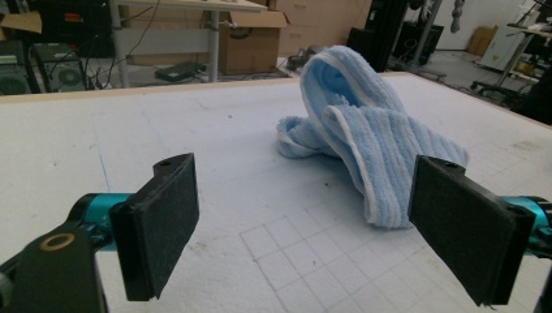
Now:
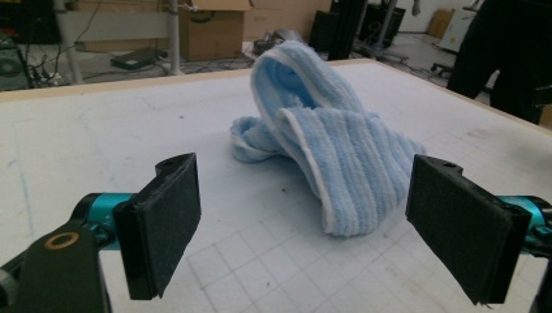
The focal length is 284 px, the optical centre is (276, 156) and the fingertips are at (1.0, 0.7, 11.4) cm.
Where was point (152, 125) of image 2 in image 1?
[205, 123]
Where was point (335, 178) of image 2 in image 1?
[379, 171]
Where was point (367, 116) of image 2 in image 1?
[410, 117]
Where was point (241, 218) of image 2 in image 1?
[287, 205]
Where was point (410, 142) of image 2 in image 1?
[453, 145]
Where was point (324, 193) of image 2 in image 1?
[368, 184]
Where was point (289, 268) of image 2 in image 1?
[334, 251]
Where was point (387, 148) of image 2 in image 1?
[429, 146]
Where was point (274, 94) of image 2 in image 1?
[320, 94]
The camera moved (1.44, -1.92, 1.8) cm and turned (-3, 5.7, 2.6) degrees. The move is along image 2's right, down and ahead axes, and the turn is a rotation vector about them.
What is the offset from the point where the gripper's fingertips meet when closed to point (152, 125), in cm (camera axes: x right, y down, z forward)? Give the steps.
Same point in image 1: (205, 123)
Lens distortion: small
Corrected for the turn = (205, 123) rotated by (3, -5.7, -2.6) degrees = (172, 111)
Shift in x = 172 - 152 = 20 px
Pixels from centre = 172 - 276 = -104 px
Depth = (focal length * move right - pixels from centre * move ahead) / shift = (284 * 1.44 - (-104) * 1.8) / 20 = (408.96 - (-187.2)) / 20 = 596.16 / 20 = 29.8 cm
Right of the camera = (x - centre x) * depth / focal length = (152 - 276) * 29.8 / 284 = -13.0 cm
Down from the camera = (y - centre y) * depth / focal length = (125 - 156) * 29.8 / 284 = -3.3 cm
Offset = (right, down, depth) - fingertips = (-13.0, -3.3, 29.8) - (1.0, 0.7, 11.4) = (-14.0, -4.0, 18.4) cm
Is that point where the fingertips would close? no
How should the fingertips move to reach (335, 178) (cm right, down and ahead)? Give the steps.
Same point in image 1: (379, 171)
Lens distortion: small
Corrected for the turn = (379, 171) rotated by (3, -5.7, -2.6) degrees = (348, 152)
Shift in y = 152 - 178 = -26 px
Pixels from centre = 152 - 156 = -4 px
Depth = (focal length * move down - pixels from centre * move ahead) / shift = (284 * (-1.92) - (-4) * 1.8) / (-26) = (-545.28 - (-7.2)) / (-26) = -538.08 / (-26) = 20.7 cm
Right of the camera = (x - centre x) * depth / focal length = (335 - 276) * 20.7 / 284 = 4.3 cm
Down from the camera = (y - centre y) * depth / focal length = (178 - 156) * 20.7 / 284 = 1.6 cm
Offset = (right, down, depth) - fingertips = (4.3, 1.6, 20.7) - (1.0, 0.7, 11.4) = (3.3, 0.9, 9.3) cm
Is that point where the fingertips would close? no
